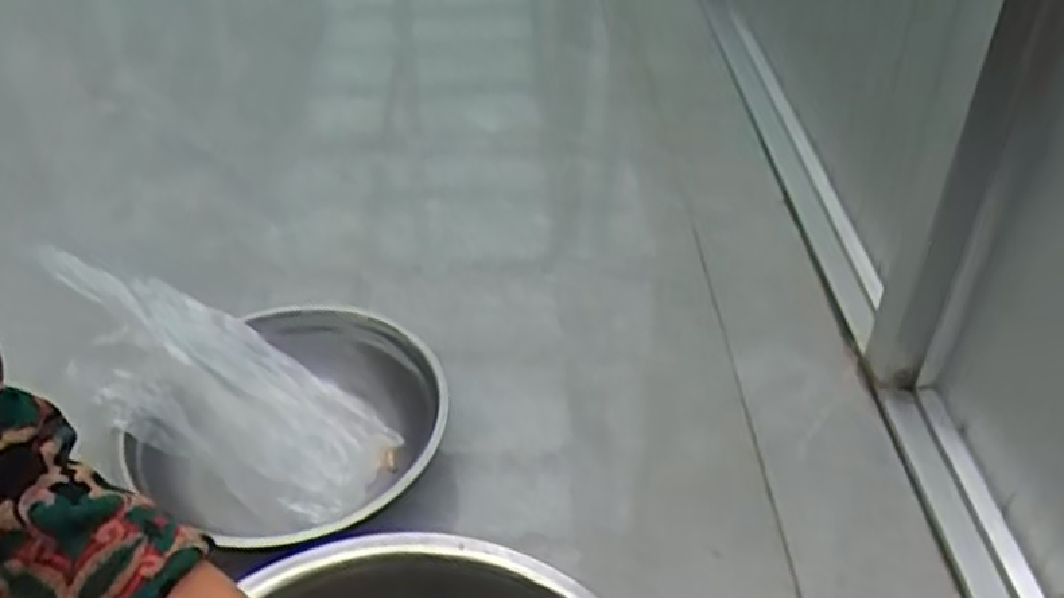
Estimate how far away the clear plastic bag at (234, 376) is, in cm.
78.3
